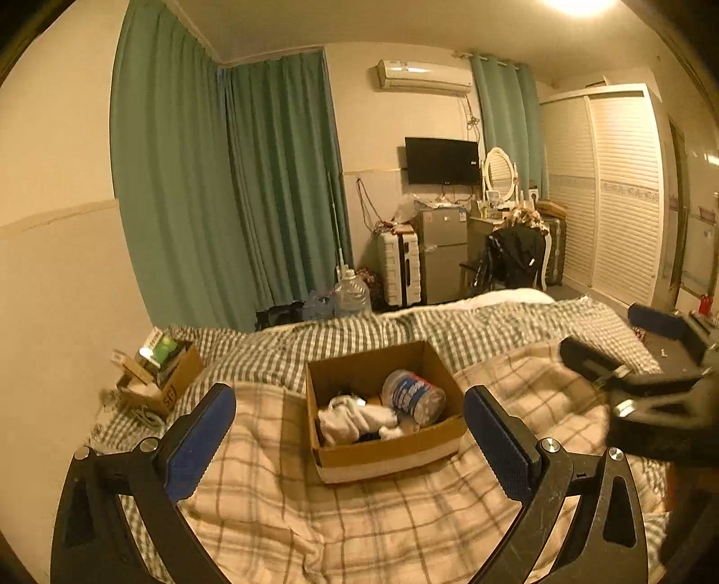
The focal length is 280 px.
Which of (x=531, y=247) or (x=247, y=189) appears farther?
(x=247, y=189)

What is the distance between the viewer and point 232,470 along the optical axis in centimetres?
30.9

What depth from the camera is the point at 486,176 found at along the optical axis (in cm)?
218.0

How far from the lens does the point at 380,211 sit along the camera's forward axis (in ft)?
7.656

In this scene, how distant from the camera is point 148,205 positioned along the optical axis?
88.6 centimetres

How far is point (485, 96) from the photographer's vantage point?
1.879 metres

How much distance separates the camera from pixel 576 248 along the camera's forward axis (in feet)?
6.574

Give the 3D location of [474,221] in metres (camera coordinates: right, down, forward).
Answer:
(1.105, -0.750, 2.164)

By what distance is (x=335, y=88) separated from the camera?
1.886m

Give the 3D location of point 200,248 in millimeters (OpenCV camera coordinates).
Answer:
(-852, -341, 1409)

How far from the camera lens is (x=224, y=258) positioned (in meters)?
1.781

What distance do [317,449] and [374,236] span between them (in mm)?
2263

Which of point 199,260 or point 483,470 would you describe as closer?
point 483,470

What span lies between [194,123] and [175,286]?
1.098 metres

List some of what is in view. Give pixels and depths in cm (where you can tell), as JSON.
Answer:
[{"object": "cream plaid blanket", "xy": [360, 517], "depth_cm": 29.8}, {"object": "green checked blanket", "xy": [472, 328], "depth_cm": 58.1}, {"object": "crumpled white cloth", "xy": [355, 418], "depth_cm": 37.9}, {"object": "wall television", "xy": [443, 161], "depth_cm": 213.3}, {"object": "white louvred wardrobe", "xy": [620, 193]}, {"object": "large water jug", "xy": [353, 297]}]

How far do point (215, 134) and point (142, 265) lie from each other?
1.451 metres

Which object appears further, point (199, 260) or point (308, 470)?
point (199, 260)

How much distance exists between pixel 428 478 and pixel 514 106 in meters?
3.230
